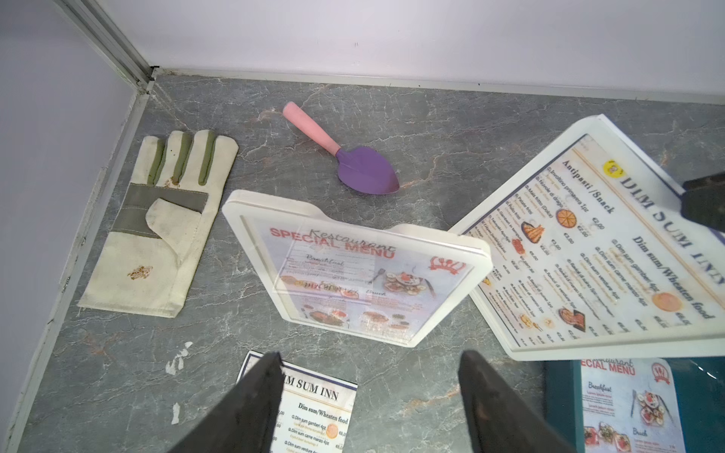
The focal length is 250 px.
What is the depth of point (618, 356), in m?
0.214
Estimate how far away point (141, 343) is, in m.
0.317
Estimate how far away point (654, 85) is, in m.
0.477
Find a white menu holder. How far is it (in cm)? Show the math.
Location: (363, 282)
Endpoints: (245, 251), (465, 297)
Apparent span = sqrt((465 - 245)**2 + (297 - 251)**2) = 225 px
Physical span ~ 16.9 cm
Distance = focal length * physical span / apparent span = 250 * 16.9 / 225 = 18.8 cm
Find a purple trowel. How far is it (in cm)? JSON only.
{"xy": [366, 172], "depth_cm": 39.3}
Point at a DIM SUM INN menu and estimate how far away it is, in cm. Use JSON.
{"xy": [318, 398], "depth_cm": 30.2}
